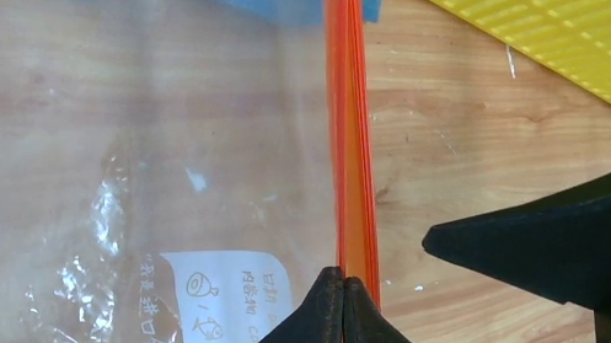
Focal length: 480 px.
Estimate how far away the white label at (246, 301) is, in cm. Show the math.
Actual span: about 6.5 cm
Edges: (178, 305), (291, 300)
Apparent span = sqrt((291 - 178)^2 + (305 - 300)^2) = 113 px
Depth = focal length * actual span / apparent span = 480 * 6.5 / 113 = 27.6 cm
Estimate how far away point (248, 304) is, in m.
0.276
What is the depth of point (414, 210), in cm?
32.8
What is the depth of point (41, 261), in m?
0.225
